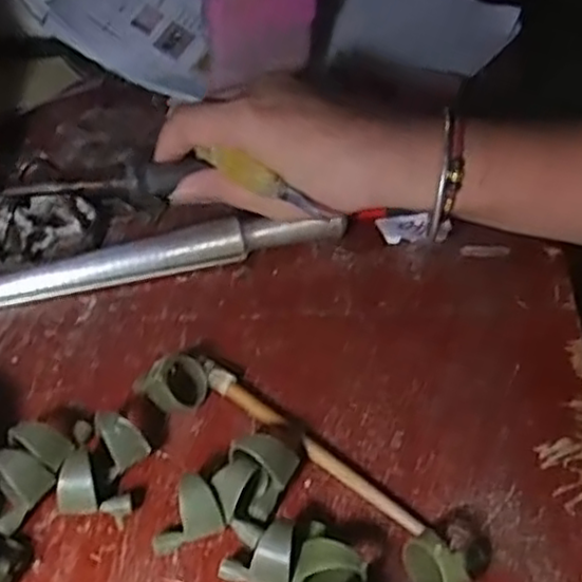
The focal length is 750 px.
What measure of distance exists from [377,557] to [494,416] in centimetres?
9.0

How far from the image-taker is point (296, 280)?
0.398 meters

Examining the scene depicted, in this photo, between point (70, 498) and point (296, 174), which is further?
point (296, 174)

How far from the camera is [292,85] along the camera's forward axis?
0.378 m

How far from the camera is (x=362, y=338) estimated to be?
1.195 feet

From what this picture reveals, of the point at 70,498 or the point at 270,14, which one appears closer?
the point at 70,498

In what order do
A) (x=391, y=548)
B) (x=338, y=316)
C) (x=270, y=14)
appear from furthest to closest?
(x=270, y=14), (x=338, y=316), (x=391, y=548)

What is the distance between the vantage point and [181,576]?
280mm

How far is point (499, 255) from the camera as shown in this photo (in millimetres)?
412

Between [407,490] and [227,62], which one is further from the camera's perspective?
[227,62]

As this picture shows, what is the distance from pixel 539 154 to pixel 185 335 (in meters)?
0.190

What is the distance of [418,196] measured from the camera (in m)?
0.373

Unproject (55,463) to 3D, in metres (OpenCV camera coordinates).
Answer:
(-0.098, 0.072, 0.303)

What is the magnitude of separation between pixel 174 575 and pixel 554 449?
0.168m

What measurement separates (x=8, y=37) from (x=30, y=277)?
0.885 ft

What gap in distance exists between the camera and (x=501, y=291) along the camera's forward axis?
39.3 centimetres

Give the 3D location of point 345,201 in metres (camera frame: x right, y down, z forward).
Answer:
(0.027, -0.044, 0.377)

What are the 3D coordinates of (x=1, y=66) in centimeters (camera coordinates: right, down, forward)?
(-22.5, -17.4, 59.2)

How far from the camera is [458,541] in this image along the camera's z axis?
0.287 m

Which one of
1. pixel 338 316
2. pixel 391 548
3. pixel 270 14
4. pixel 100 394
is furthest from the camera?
pixel 270 14

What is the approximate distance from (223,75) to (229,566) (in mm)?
358

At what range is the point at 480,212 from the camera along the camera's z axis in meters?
0.386

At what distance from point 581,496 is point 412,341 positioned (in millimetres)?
103
